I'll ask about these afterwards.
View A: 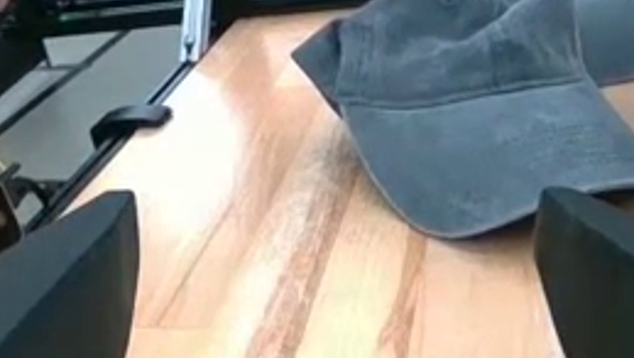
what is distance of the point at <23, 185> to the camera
0.500 m

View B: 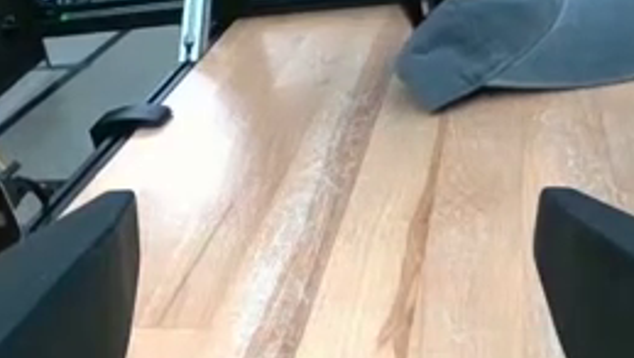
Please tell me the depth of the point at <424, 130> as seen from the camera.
0.524 m

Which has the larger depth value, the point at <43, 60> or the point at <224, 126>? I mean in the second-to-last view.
The point at <43, 60>

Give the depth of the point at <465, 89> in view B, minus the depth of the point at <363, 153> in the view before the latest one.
0.090 m

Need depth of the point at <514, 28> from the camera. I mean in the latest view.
0.563 m

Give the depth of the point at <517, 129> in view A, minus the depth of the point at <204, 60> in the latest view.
-0.307 m

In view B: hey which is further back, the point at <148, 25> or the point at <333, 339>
The point at <148, 25>

